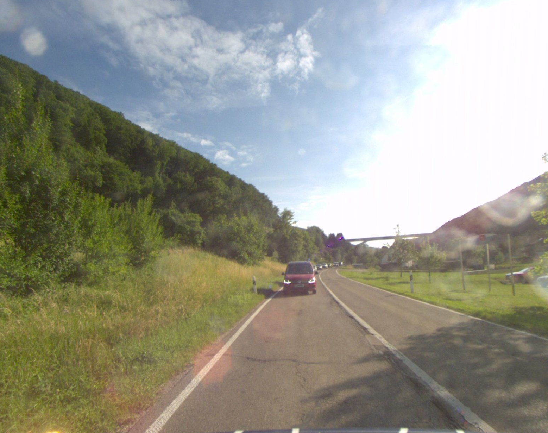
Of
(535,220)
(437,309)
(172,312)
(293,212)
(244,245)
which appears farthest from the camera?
(293,212)

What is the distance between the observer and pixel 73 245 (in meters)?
9.83

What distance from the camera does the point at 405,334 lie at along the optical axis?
6696 millimetres

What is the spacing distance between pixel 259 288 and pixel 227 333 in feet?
36.6

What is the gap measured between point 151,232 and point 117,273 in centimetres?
402

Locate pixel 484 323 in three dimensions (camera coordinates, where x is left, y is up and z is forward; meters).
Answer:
(-5.48, -2.75, 7.59)

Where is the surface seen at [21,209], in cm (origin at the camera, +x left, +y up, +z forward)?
(710, 9, 980)

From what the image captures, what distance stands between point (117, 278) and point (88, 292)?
8.91ft

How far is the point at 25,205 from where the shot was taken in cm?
899

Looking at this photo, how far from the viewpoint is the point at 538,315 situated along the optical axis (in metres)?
9.54

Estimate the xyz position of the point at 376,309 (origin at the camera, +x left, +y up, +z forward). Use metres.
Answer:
(-3.54, -3.20, 10.39)

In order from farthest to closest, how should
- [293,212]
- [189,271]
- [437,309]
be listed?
[293,212]
[189,271]
[437,309]

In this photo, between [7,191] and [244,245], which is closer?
[7,191]

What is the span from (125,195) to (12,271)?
269 feet

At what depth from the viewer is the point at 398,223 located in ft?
135

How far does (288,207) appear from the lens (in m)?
79.0

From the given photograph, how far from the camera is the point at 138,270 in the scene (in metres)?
14.9

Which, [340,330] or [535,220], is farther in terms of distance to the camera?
[535,220]

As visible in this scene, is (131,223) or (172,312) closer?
(172,312)

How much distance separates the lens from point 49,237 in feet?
30.0

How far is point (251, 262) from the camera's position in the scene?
3657cm

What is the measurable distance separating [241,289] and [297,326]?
390 inches

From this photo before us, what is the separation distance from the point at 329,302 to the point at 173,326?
277 inches
